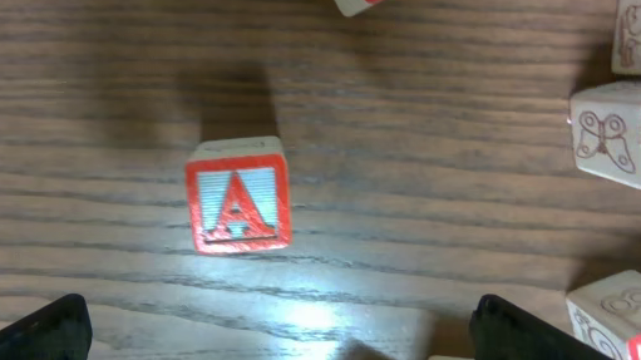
Which would survive longer if the image were gradually cropped from the right: the block seen at x=237, y=172 or the cube seen at x=621, y=112?
the block

A person stands opposite the camera, facing it. Is 'reach left from the block seen at x=237, y=172' the right advice for getting the cube seen at x=621, y=112?
yes

